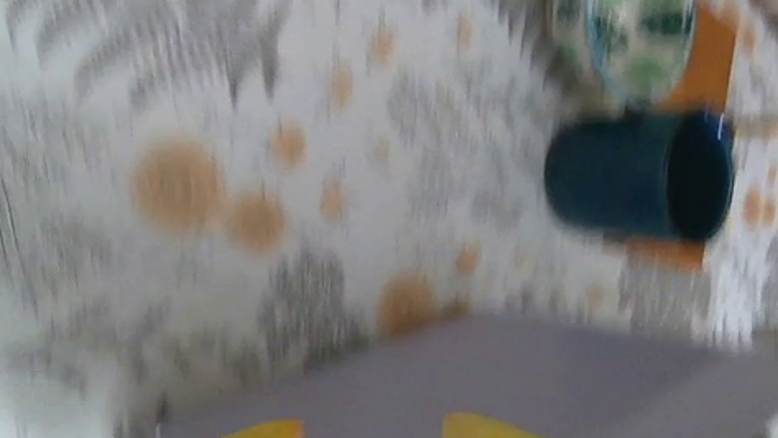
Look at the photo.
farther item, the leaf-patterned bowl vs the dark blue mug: the leaf-patterned bowl
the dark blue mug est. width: 7.4 cm
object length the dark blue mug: 11.7 cm
